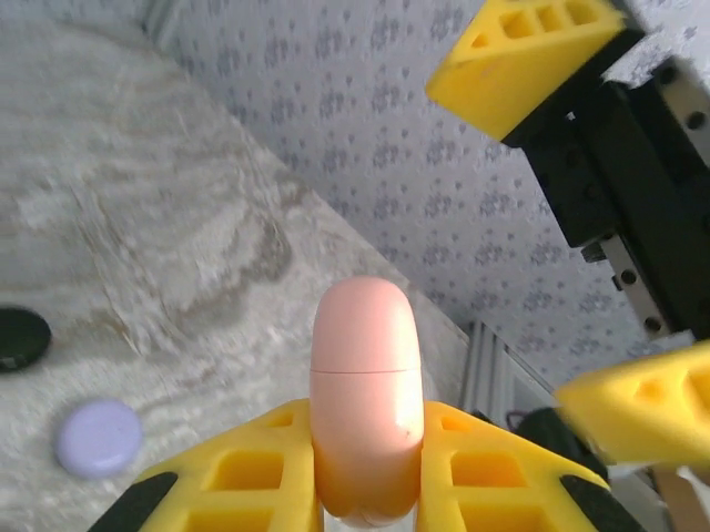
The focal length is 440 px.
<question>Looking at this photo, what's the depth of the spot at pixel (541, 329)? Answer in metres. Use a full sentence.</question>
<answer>Seen from the camera, the spot at pixel (541, 329) lies at a depth of 0.741 m.</answer>
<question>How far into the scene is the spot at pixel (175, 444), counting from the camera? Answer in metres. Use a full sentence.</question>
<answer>The spot at pixel (175, 444) appears at a camera distance of 0.320 m.</answer>
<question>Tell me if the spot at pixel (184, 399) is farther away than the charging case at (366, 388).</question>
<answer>Yes.</answer>
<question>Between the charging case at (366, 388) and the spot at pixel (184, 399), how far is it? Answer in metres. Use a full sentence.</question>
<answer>The distance of the spot at pixel (184, 399) from the charging case at (366, 388) is about 0.323 m.</answer>
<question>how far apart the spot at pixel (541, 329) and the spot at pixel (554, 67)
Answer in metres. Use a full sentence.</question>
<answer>From the spot at pixel (541, 329) to the spot at pixel (554, 67) it is 0.669 m.</answer>
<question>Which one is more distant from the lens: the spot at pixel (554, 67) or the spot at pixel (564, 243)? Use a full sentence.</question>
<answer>Of the spot at pixel (554, 67) and the spot at pixel (564, 243), the camera is farther from the spot at pixel (564, 243).</answer>
